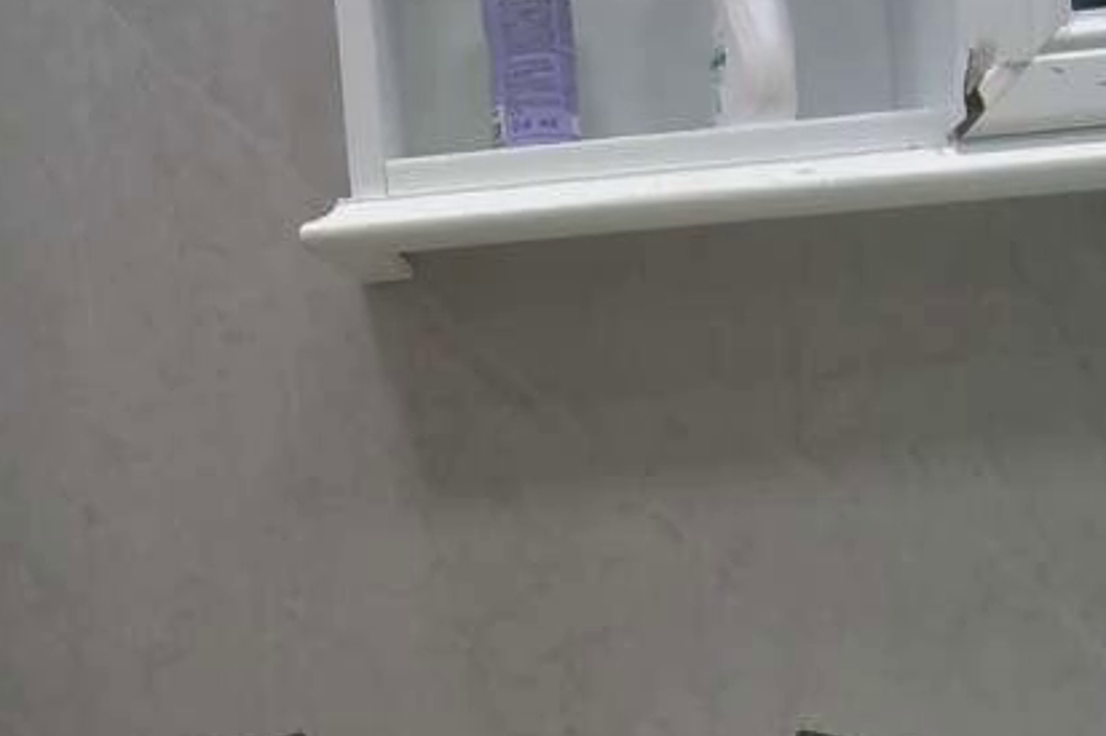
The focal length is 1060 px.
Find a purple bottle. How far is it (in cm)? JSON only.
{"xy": [528, 1], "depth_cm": 50.6}
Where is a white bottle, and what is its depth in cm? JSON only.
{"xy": [753, 62], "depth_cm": 49.9}
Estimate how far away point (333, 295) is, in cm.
61.0
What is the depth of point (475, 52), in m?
0.585
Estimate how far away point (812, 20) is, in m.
0.570
